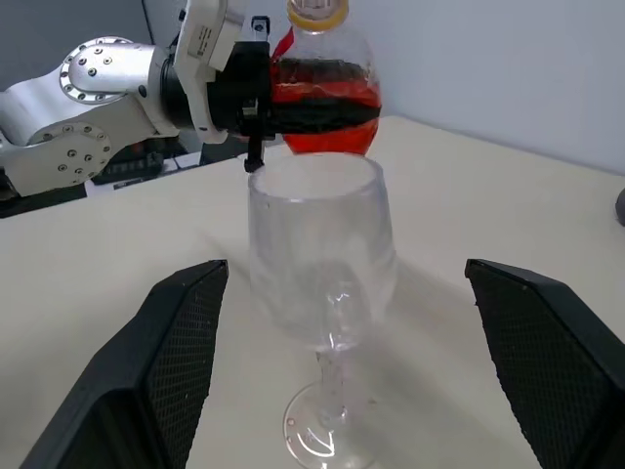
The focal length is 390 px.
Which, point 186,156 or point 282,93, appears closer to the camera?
point 282,93

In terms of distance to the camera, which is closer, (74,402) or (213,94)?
(74,402)

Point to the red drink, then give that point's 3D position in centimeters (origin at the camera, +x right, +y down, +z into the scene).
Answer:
(330, 141), at (1.4, -6.7, 26.6)

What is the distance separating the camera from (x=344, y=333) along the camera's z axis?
0.18 meters

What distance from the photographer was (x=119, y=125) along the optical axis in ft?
0.88

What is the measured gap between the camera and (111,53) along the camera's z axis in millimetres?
258

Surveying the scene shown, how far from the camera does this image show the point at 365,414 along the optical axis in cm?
26.1

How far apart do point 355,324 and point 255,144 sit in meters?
0.15

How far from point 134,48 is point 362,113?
16.6 centimetres

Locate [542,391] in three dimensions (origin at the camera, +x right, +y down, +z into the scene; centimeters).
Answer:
(4.3, 2.9, 7.1)

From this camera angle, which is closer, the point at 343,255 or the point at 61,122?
the point at 343,255

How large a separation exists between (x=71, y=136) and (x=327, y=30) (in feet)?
0.60

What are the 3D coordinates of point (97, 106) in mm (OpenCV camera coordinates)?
(-143, -88, 251)

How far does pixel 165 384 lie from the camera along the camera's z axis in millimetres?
63

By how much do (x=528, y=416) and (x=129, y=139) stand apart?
0.29 m

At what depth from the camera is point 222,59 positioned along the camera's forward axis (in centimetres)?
22.5

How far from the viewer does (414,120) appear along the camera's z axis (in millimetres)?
864

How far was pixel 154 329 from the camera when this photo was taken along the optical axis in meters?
0.07
